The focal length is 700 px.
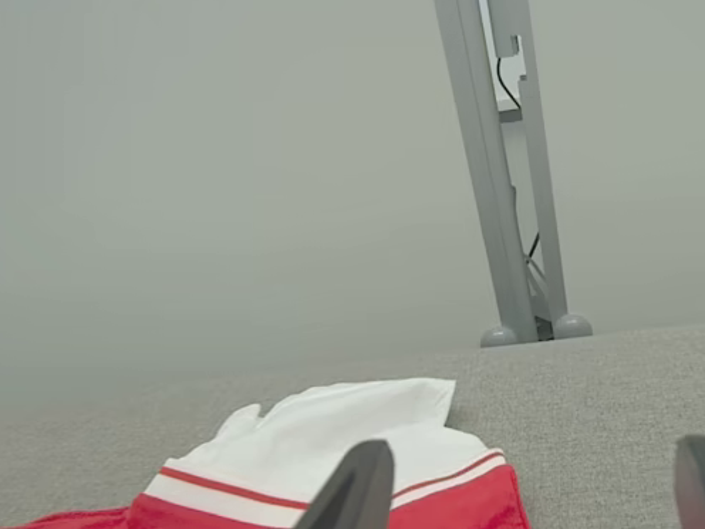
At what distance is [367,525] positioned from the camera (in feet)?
0.290

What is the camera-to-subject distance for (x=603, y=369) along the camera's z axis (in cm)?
35.2

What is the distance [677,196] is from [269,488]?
1.594 ft

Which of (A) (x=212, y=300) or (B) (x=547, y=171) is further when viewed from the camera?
(A) (x=212, y=300)

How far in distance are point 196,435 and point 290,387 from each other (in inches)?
2.43

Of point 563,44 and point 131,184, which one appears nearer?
point 563,44

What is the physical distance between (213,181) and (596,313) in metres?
0.386

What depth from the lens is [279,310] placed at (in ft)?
2.496

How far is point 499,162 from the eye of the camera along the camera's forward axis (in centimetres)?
65.6

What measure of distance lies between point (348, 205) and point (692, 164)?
31.8cm

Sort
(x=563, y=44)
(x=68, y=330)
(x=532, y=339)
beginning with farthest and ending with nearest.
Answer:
(x=68, y=330) → (x=532, y=339) → (x=563, y=44)

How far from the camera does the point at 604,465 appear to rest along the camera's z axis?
0.886ft

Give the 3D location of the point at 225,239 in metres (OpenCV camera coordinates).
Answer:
(-0.120, -0.020, 0.746)

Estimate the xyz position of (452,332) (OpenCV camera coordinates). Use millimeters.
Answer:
(99, 68, 726)

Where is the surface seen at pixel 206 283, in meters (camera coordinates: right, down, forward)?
(-0.143, 0.024, 0.768)

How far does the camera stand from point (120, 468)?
383 millimetres

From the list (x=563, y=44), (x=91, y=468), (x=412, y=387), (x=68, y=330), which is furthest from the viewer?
(x=68, y=330)

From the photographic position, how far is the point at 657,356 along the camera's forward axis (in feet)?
1.146

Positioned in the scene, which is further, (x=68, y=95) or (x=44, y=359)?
(x=44, y=359)

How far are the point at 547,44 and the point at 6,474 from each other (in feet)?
1.635

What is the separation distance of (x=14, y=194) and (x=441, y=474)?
0.630m

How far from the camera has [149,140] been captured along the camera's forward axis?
0.727 meters

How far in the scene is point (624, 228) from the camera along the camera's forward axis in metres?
0.645
